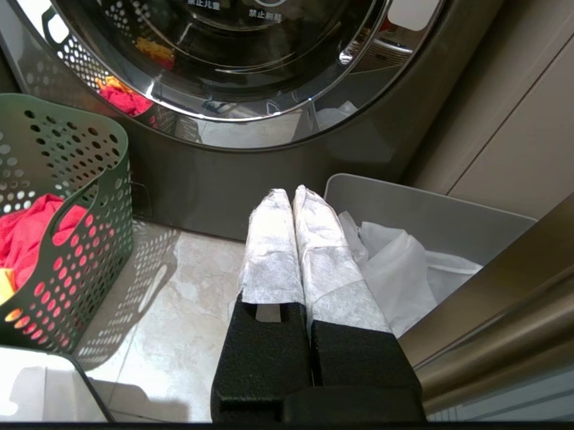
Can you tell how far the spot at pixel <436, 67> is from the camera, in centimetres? Approximately 50.2 cm
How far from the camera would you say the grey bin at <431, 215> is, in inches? Approximately 26.3 in
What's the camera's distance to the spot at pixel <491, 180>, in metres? Approximately 0.603 m
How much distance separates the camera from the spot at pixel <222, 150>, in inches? Approximately 25.1 in
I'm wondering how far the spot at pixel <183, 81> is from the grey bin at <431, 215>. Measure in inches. Approximately 17.8 in
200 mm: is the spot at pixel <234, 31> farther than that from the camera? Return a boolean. True
